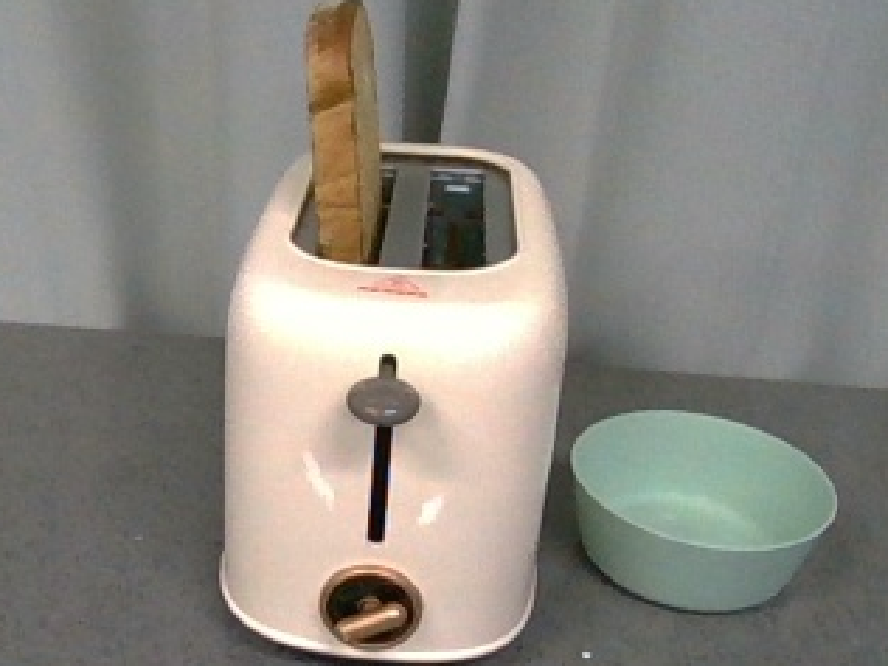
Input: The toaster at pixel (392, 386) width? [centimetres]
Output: 12.0 centimetres.
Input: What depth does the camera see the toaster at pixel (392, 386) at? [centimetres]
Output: 36.9 centimetres.
